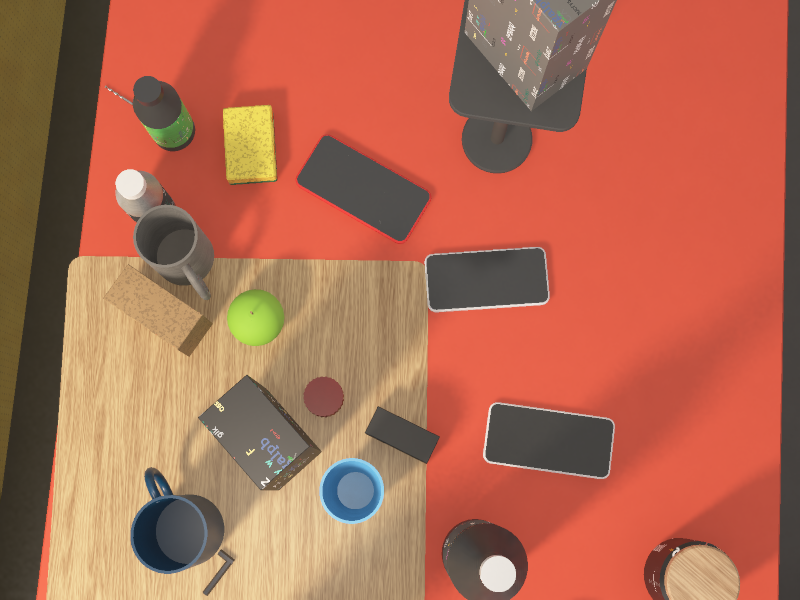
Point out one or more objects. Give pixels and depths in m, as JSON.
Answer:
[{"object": "cap", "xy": [323, 396], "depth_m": 1.256}, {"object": "sponge", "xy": [249, 144], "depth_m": 1.301}]

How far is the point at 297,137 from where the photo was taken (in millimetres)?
1328

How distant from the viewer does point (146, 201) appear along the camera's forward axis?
3.974 ft

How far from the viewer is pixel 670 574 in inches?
44.95

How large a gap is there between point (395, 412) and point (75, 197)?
103.3 centimetres

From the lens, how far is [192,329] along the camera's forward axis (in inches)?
48.06

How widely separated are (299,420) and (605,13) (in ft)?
1.97

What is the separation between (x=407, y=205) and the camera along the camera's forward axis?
1305mm

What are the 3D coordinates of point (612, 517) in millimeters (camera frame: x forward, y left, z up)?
(1253, -239, -244)

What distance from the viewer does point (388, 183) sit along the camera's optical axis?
4.296 feet

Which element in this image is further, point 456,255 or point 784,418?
point 784,418

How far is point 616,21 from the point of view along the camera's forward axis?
1351 mm

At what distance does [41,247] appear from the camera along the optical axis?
2040 mm

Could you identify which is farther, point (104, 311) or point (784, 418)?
point (784, 418)

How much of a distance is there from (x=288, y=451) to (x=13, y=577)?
1069 mm

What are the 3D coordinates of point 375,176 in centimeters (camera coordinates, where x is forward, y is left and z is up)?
(131.1, 2.9, 14.5)

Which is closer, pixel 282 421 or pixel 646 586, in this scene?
pixel 282 421

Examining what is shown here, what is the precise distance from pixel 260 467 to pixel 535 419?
337mm
